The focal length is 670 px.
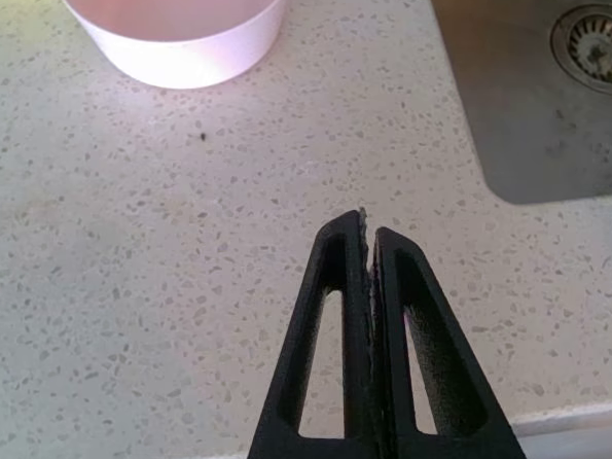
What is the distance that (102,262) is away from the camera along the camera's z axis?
0.304 meters

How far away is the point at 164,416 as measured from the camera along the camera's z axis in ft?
0.891

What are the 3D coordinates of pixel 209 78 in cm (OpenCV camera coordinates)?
(-4.9, -7.6, 34.2)

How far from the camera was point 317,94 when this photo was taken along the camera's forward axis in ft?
1.135

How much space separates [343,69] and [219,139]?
75 mm

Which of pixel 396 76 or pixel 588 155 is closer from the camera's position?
pixel 396 76

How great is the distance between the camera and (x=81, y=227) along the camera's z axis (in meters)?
0.313

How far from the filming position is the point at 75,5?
1.076 feet

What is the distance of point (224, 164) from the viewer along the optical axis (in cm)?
32.8

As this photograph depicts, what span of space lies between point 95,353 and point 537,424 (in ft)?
0.619

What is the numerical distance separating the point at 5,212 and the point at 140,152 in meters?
0.070

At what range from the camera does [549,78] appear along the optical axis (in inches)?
23.30

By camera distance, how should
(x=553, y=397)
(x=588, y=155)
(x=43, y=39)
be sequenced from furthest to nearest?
(x=588, y=155) > (x=43, y=39) > (x=553, y=397)

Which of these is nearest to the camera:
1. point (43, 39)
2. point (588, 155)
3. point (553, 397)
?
point (553, 397)

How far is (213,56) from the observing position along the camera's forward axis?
32.5 centimetres

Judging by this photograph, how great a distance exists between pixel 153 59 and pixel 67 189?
7.5cm

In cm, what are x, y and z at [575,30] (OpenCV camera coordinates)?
(24.6, -18.1, 62.1)

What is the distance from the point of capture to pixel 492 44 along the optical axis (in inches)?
23.94

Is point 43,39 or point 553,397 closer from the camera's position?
point 553,397

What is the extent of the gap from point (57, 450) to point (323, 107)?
0.664ft

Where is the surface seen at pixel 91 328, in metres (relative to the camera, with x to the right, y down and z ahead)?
(-0.094, 0.044, 0.289)

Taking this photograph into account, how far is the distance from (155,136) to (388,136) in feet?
0.379

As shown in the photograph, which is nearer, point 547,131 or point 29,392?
point 29,392
